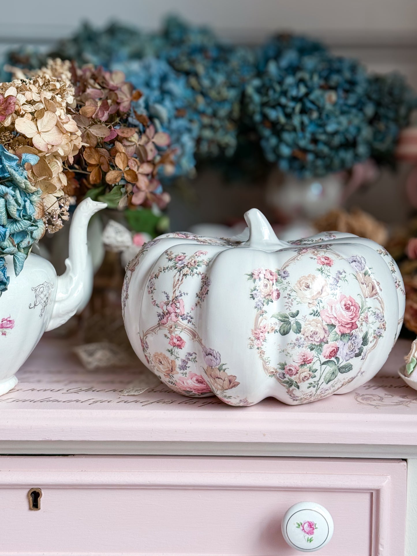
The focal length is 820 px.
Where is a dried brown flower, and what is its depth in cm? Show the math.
Location: (353, 224)
Edge pixels: (317, 218), (387, 231)
Apparent size = sqrt((387 - 317)^2 + (231 - 218)^2) = 71 px
Real size ≈ 7.6 cm
Depth = focal length * real size / apparent size = 820 * 7.6 / 71 = 87.8 cm
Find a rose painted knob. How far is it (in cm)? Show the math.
Location: (307, 526)
Edge pixels: (281, 522), (332, 531)
Apparent size = sqrt((332 - 281)^2 + (531 - 522)^2) = 52 px
Real size ≈ 3.7 cm
Depth = focal length * real size / apparent size = 820 * 3.7 / 52 = 58.3 cm
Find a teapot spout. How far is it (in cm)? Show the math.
Location: (74, 265)
Edge pixels: (56, 327), (89, 198)
Apparent size = sqrt((89 - 56)^2 + (327 - 198)^2) = 133 px
Real size ≈ 10.5 cm
Depth = focal length * real size / apparent size = 820 * 10.5 / 133 = 64.7 cm
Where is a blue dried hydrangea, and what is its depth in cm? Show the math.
Location: (313, 112)
Edge pixels: (256, 78), (371, 150)
Apparent size = sqrt((371 - 256)^2 + (150 - 78)^2) = 136 px
Real size ≈ 13.8 cm
Depth = focal length * real size / apparent size = 820 * 13.8 / 136 = 83.2 cm
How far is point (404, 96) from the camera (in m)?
0.88
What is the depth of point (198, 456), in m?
0.61
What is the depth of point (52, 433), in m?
0.59
